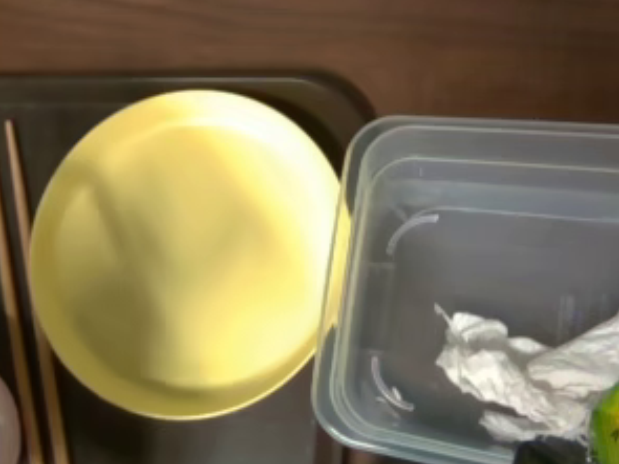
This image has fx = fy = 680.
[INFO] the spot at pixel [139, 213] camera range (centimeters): 39.9
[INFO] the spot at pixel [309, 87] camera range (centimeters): 40.6
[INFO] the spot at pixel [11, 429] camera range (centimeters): 35.6
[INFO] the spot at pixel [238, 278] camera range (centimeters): 38.3
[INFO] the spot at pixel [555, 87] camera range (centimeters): 39.2
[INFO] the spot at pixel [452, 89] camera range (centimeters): 39.8
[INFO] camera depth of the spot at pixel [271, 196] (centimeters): 39.2
